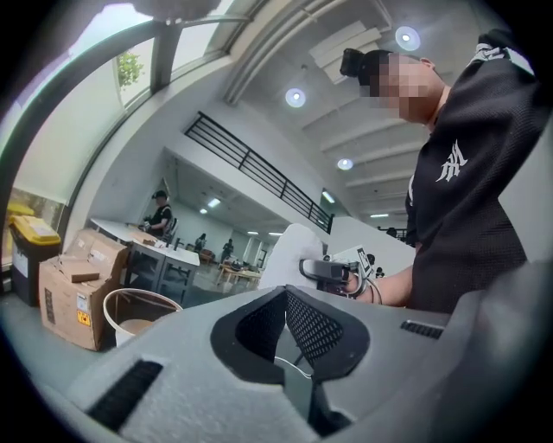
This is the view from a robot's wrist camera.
how much farther is point column 365, row 152 compared to point column 175, row 290
Answer in cm. Just the number.
226
how much farther is point column 333, row 169 compared to point column 163, row 202
Answer in cm. Just the number.
293
Can you tell if point column 212, row 148 is more than 100 centimeters away from the camera? (Y/N)
Y
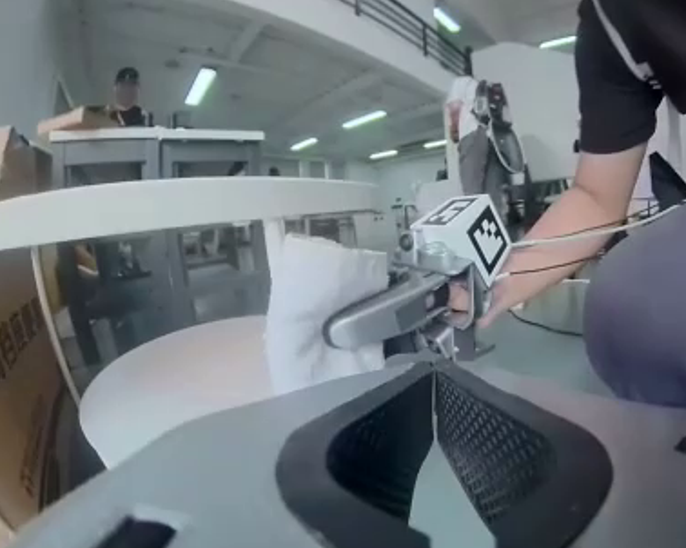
how much farther is point column 579, row 303 compared to point column 322, row 347
Answer in cm. Just the number.
57
how much farther is point column 514, row 86 compared to point column 438, row 216
Answer in cm. Just the number.
275
Can you tell if point column 262, row 35 is more than 100 centimeters away from the camera? (Y/N)
Y
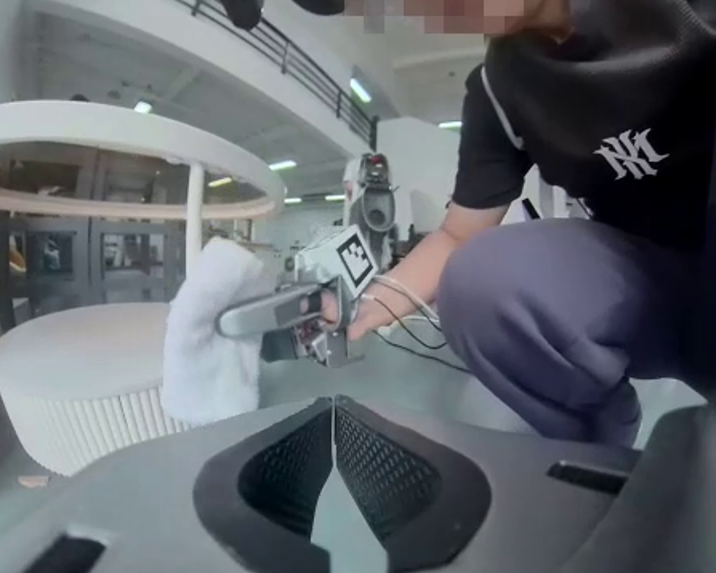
how much farther is point column 333, row 103 compared to point column 260, row 72
Answer in cm. Just the number.
133
Can you tell if point column 157, row 391 is more than 10 centimeters away from the camera? (Y/N)
Y
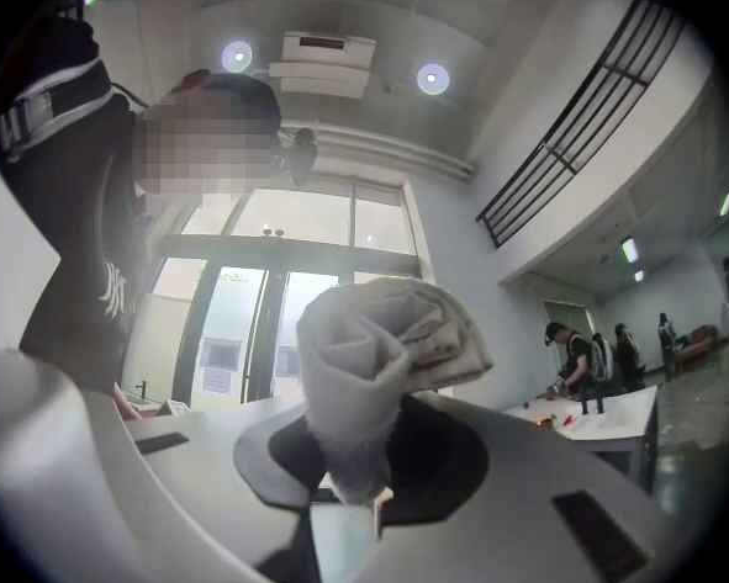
Can you tell if point column 489, row 141 is more than 100 centimeters away from the camera? (Y/N)
Y
